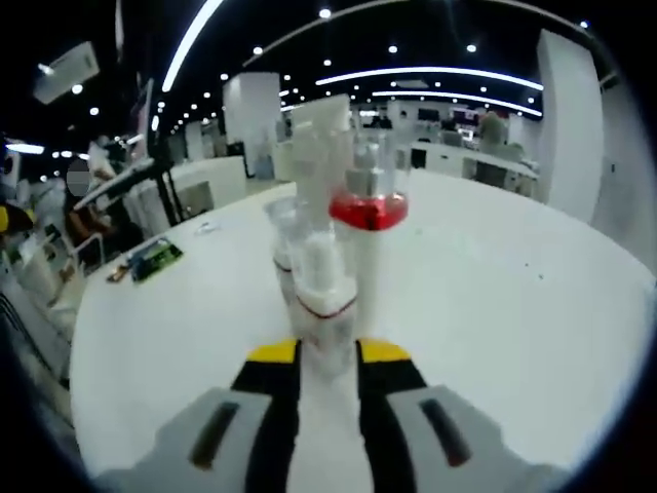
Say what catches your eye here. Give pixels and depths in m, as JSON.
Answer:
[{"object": "red-collared white spray bottle", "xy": [368, 241], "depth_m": 0.105}]

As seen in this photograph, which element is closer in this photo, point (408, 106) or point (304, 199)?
point (304, 199)

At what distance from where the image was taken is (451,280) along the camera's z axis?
229 mm

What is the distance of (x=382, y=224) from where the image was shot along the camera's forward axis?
0.329 ft

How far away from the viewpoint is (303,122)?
12.7 centimetres

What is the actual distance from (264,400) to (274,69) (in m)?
5.41

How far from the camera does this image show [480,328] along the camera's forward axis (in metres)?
0.16

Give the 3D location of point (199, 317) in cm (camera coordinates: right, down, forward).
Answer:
(-14.7, 8.3, 20.2)

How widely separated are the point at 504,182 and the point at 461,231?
277.7cm

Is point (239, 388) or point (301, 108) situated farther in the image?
point (301, 108)

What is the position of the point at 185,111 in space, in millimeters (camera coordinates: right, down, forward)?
(-3684, -3419, 3785)

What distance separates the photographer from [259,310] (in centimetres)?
21.4

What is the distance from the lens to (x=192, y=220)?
0.48m

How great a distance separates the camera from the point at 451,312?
0.19 meters

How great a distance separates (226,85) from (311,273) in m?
5.30

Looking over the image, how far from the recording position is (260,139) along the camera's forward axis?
12.886 ft

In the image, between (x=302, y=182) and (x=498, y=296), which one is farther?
(x=498, y=296)

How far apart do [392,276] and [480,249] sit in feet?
0.56
